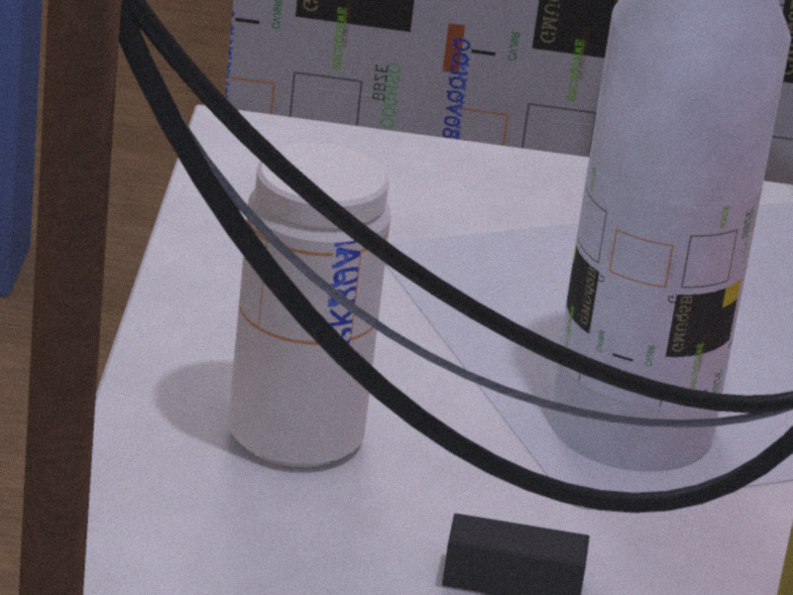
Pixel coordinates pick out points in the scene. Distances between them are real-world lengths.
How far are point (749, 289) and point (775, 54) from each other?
305 millimetres

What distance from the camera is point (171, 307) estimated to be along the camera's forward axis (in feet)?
5.045

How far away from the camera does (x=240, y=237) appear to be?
3.297ft

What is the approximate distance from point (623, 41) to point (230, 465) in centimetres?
29.0

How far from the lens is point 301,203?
1.337 m

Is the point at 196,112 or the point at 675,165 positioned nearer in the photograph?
the point at 675,165

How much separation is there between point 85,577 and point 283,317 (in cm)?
16.1

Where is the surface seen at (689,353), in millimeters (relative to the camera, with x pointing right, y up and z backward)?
(148, -28, -1411)

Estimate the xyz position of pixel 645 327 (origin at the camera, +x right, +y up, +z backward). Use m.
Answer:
(0.125, -0.015, -1.401)

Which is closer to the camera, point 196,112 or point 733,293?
point 733,293

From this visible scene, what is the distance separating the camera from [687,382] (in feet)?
4.660

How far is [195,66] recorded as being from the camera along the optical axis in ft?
3.171

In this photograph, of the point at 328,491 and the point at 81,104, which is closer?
the point at 81,104

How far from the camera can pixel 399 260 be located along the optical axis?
1.034 metres

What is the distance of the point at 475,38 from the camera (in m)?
2.023

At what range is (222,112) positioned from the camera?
97.7 centimetres

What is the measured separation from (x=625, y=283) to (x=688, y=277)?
0.031m
